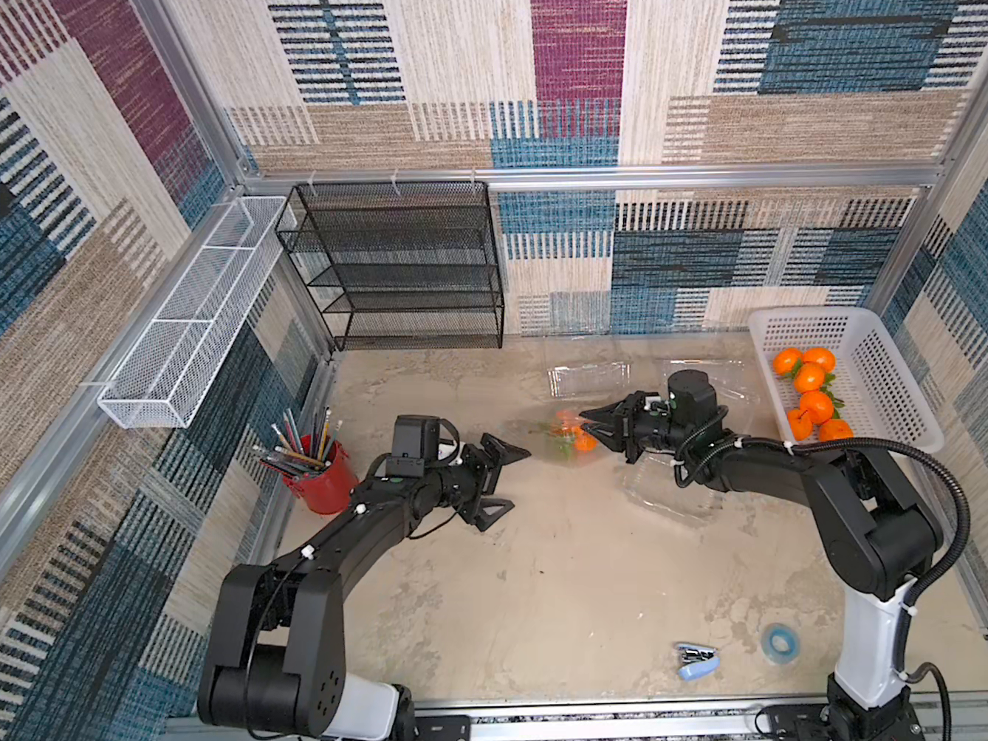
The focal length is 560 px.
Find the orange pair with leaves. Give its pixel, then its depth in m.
(788, 360), 1.109 m
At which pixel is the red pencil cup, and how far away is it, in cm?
(316, 464), 93.1 cm
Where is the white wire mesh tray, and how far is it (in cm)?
(165, 378), 71.7 cm
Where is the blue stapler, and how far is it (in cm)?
(697, 662), 79.9 cm
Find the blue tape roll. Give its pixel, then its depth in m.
(780, 643), 0.830 m
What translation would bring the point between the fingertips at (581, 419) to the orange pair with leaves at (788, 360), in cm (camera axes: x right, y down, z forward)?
41.3, -10.8, 19.2
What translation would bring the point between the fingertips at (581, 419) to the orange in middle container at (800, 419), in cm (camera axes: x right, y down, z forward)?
40.3, 0.4, 10.9
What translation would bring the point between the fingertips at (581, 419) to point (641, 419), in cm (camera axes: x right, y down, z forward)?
9.0, -0.3, -6.6
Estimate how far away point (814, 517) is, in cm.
56.3
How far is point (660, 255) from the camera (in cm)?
112.1
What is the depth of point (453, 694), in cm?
79.6
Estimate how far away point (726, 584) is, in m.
0.889
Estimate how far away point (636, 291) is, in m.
1.191
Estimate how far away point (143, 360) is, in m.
0.703
